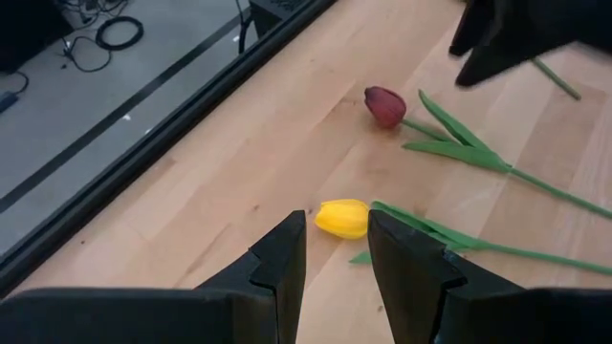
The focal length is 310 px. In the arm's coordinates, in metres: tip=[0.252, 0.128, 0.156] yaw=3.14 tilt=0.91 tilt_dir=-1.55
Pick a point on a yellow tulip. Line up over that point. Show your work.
Yellow tulip: pixel (341, 219)
Going straight down, the gripper lands at: (330, 309)
Offset right in the picture ≈ 0.011 m
Offset up in the picture ≈ 0.066 m
Picture right, in the arm's axes = (cos(yaw), sin(yaw)) = (cos(3.14), sin(3.14)) = (-1.000, 0.002)
Picture up, in the arm's axes = (-sin(yaw), cos(yaw)) = (-0.002, -1.000)
Move = offset right × picture right + offset up × picture up = 0.011 × (-1.000, 0.002) + 0.066 × (-0.002, -1.000) = (-0.011, -0.066) m
Goal = tip + move = (0.252, 0.128) + (-0.011, -0.066) = (0.241, 0.062) m
Distance to move = √((-0.011)² + (-0.066)²) = 0.067 m
Lined up already (within 0.02 m)? 0.067 ≥ 0.02, so no
